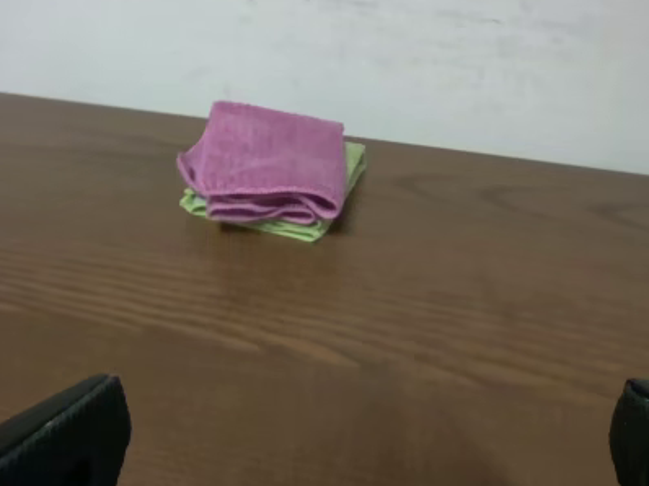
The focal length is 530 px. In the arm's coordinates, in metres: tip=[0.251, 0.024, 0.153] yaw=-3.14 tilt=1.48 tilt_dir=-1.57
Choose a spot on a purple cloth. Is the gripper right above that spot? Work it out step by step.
Purple cloth: pixel (266, 165)
Going straight down, the gripper lands: below the picture
Offset right in the picture ~ -0.071 m
Offset up in the picture ~ 0.318 m
Picture right, in the arm's axes = (cos(yaw), sin(yaw)) = (cos(-3.14), sin(-3.14)) = (-1.000, -0.002)
Picture up, in the arm's axes = (-sin(yaw), cos(yaw)) = (0.002, -1.000)
Move = offset right * picture right + offset up * picture up = -0.071 * (-1.000, -0.002) + 0.318 * (0.002, -1.000) = (0.072, -0.318) m
Goal = tip + move = (0.251, 0.024) + (0.072, -0.318) = (0.323, -0.294) m
Length of the move = sqrt(0.072**2 + (-0.318)**2) = 0.326 m
Lined up (within 0.02 m)? 0.326 >= 0.02, so no
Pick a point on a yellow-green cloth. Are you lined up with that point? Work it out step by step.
Yellow-green cloth: pixel (302, 232)
Going straight down, the gripper lands: below the picture
Offset right in the picture ~ -0.040 m
Offset up in the picture ~ 0.304 m
Picture right, in the arm's axes = (cos(yaw), sin(yaw)) = (cos(-3.14), sin(-3.14)) = (-1.000, -0.002)
Picture up, in the arm's axes = (-sin(yaw), cos(yaw)) = (0.002, -1.000)
Move = offset right * picture right + offset up * picture up = -0.040 * (-1.000, -0.002) + 0.304 * (0.002, -1.000) = (0.041, -0.304) m
Goal = tip + move = (0.251, 0.024) + (0.041, -0.304) = (0.292, -0.280) m
Length of the move = sqrt(0.041**2 + (-0.304)**2) = 0.307 m
Lined up (within 0.02 m)? 0.307 >= 0.02, so no
